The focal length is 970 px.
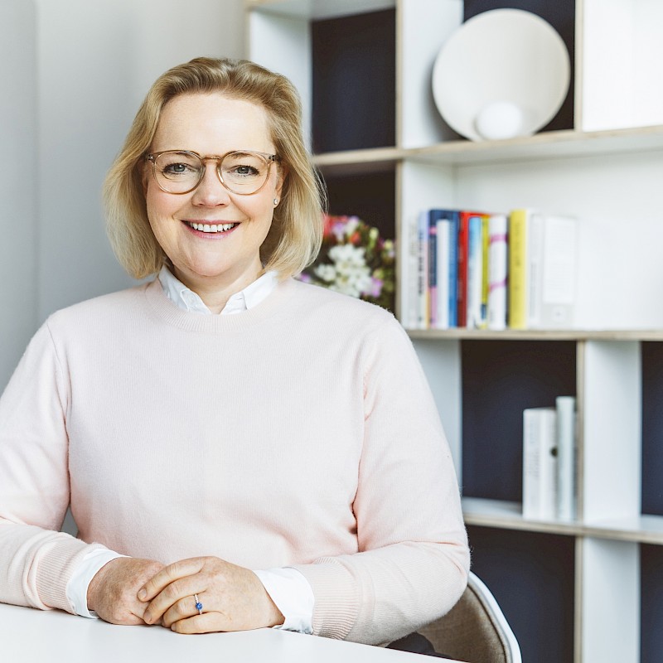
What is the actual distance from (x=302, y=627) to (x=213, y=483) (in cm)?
32

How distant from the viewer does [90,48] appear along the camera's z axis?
250 cm

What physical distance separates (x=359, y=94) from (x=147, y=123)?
4.21ft

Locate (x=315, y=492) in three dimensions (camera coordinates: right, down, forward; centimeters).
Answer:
(-3, 25, 151)

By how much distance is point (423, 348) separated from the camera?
98.7 inches

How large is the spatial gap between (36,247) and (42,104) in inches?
13.7

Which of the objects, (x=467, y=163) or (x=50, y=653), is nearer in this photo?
(x=50, y=653)

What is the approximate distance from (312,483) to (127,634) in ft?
1.43

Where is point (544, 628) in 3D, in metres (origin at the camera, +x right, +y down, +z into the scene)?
(0.56, 0.77, 2.52)

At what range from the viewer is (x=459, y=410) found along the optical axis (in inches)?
104

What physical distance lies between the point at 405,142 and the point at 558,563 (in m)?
1.15

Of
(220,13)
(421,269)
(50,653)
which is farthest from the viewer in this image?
(220,13)

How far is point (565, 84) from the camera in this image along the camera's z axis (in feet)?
7.78

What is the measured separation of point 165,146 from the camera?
5.29 ft

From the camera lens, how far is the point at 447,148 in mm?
2330

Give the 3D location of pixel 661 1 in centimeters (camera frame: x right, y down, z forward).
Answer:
(79, -79, 232)

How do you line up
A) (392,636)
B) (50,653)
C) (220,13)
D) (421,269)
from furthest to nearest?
1. (220,13)
2. (421,269)
3. (392,636)
4. (50,653)

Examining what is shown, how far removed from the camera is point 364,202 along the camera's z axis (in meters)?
2.76

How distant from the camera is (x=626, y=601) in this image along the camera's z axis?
2.33 meters

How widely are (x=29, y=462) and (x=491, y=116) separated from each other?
4.57 ft

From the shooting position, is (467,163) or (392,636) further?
(467,163)

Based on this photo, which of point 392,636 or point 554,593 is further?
point 554,593

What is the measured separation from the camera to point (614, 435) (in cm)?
228
